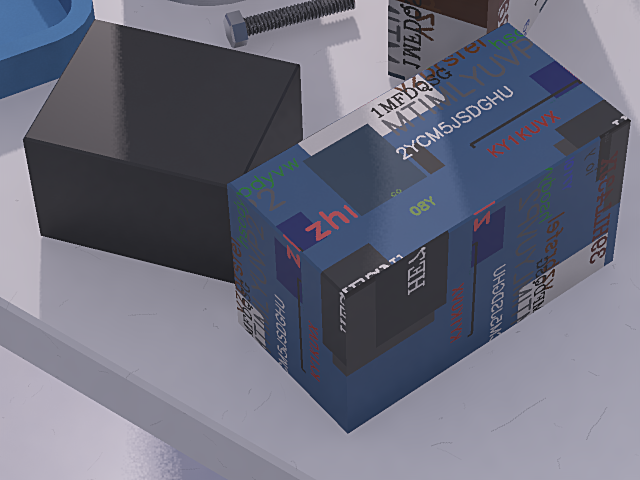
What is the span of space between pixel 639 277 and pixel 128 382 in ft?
0.60

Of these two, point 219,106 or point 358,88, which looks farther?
point 358,88

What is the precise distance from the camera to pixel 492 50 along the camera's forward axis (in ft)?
2.33

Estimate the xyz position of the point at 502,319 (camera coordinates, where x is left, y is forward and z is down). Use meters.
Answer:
(-0.063, 0.714, 0.027)

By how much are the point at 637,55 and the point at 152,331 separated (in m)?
0.23

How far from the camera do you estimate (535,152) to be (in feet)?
2.22

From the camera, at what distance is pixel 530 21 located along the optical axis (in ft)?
2.68

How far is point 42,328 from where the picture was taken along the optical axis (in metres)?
0.73

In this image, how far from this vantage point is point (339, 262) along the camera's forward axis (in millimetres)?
648

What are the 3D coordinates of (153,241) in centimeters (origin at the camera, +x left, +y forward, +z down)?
(5.9, 73.5, 0.1)

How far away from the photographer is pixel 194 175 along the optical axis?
2.305 ft

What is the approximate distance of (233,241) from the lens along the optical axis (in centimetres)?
69.2

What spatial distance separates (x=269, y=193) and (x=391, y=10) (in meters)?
0.14

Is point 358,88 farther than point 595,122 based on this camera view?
Yes

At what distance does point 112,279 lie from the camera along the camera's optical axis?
2.431 feet

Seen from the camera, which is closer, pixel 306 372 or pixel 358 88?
pixel 306 372

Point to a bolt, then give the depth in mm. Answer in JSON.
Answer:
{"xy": [279, 18], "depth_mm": 816}
